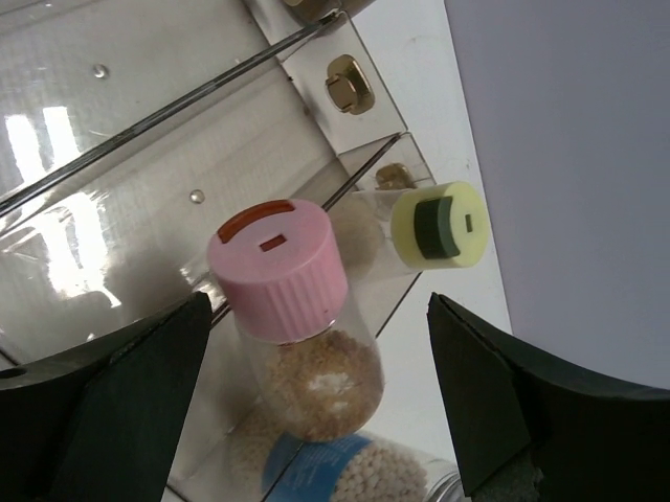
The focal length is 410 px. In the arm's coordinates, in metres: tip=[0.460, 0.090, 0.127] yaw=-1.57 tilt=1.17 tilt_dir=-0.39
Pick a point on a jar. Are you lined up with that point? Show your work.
Jar: at (275, 264)
Spot straight below the gripper: (317, 302)
Offset right in the picture ~ -0.020 m
Offset up in the picture ~ 0.013 m
Picture right, in the arm's axes = (cos(yaw), sin(yaw)) = (cos(-1.57), sin(-1.57)) = (0.001, -1.000)
Picture up, in the arm's axes = (-sin(yaw), cos(yaw)) = (1.000, 0.001)
Move = offset right * picture right + offset up * picture up = -0.020 * (0.001, -1.000) + 0.013 * (1.000, 0.001) = (0.013, 0.020) m
New position = tip + move = (0.460, 0.090) + (0.013, 0.020) = (0.473, 0.110) m
Length of the move = sqrt(0.013**2 + 0.020**2) = 0.024 m
Lined up (within 0.02 m)? 0.024 >= 0.02, so no
